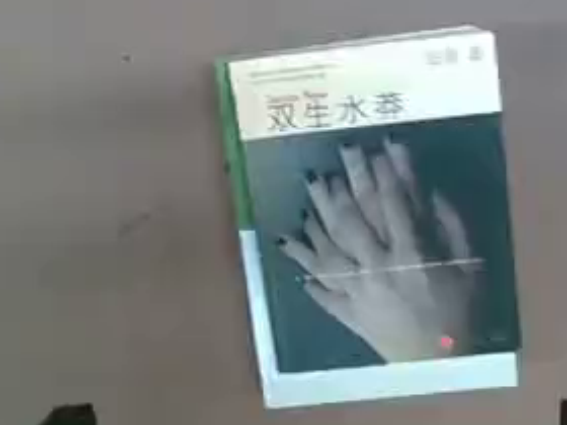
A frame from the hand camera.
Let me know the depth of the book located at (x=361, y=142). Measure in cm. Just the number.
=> 49.6
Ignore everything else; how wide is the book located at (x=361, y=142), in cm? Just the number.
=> 17.7
